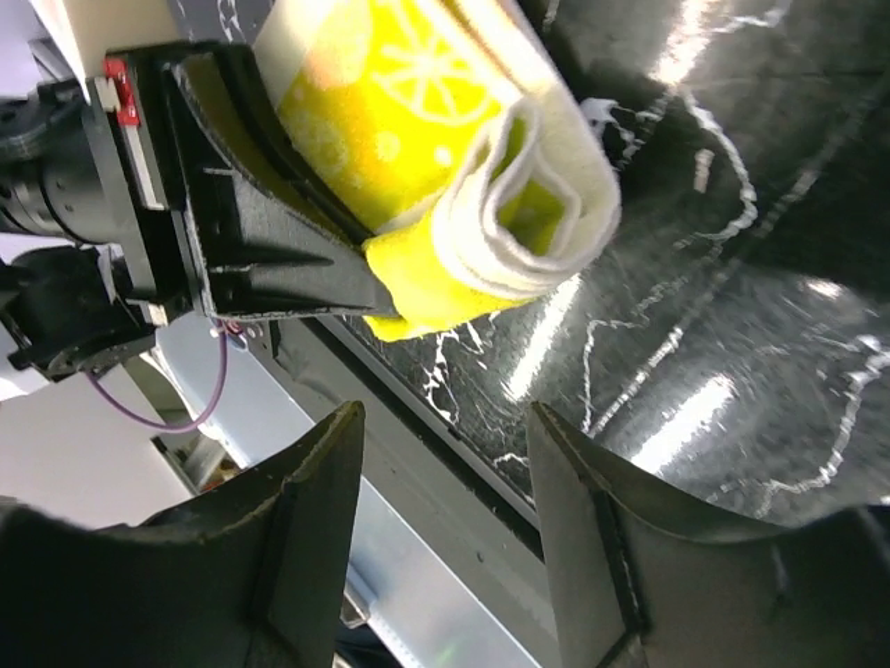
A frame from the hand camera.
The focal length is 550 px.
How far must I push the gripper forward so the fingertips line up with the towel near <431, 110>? about 96 millimetres
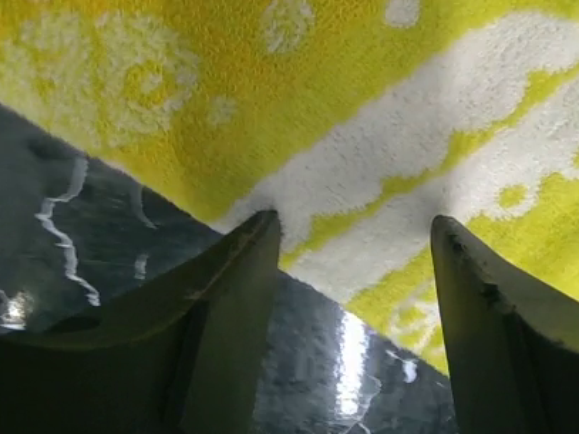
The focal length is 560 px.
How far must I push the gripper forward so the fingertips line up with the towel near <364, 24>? about 23 millimetres
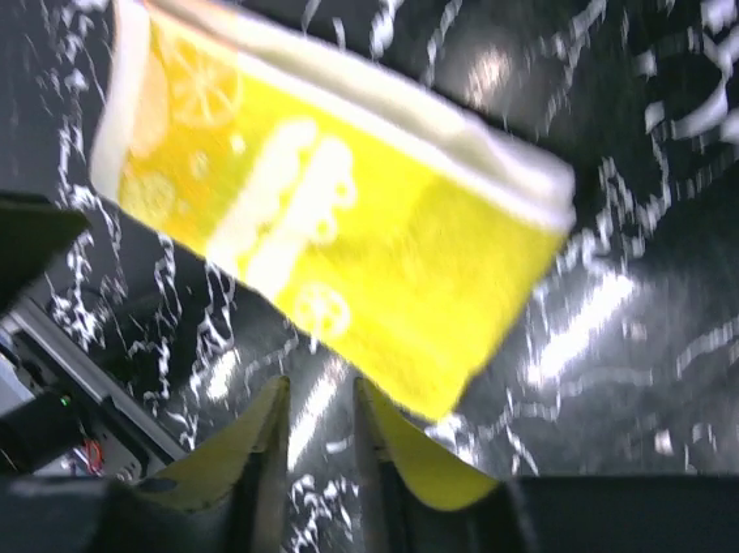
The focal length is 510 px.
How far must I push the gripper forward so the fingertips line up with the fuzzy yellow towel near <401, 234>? about 85 millimetres
